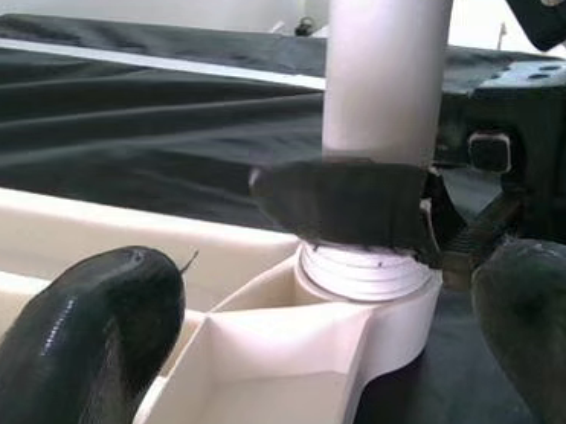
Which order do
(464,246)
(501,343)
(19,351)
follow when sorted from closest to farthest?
1. (19,351)
2. (501,343)
3. (464,246)

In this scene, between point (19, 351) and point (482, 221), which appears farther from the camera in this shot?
point (482, 221)

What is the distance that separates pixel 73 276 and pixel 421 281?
0.177m

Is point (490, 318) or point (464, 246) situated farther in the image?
point (464, 246)

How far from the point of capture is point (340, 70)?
204 millimetres

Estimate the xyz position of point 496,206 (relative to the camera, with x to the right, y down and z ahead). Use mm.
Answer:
(61, -2, 176)

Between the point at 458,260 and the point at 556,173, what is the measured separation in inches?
1.39

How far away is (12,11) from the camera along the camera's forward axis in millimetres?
884

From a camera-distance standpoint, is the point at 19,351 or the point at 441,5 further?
the point at 441,5

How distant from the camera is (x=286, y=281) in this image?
259 mm

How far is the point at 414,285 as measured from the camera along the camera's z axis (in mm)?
235

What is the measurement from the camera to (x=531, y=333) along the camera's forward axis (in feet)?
0.269

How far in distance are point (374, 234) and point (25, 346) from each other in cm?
13.7

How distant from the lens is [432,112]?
0.649 ft

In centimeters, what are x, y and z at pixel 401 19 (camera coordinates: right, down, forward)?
(3.6, -5.8, 18.9)

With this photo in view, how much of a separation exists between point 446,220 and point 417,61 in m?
0.051

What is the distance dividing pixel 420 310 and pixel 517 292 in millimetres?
161

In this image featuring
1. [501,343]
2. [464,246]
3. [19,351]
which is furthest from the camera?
[464,246]

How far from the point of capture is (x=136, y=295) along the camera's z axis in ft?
0.270

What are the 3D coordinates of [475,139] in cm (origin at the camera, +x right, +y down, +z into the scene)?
(5.6, -2.1, 18.0)

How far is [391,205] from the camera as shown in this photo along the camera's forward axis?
0.182 m

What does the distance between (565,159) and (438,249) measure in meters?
0.040

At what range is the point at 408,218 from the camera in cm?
17.8
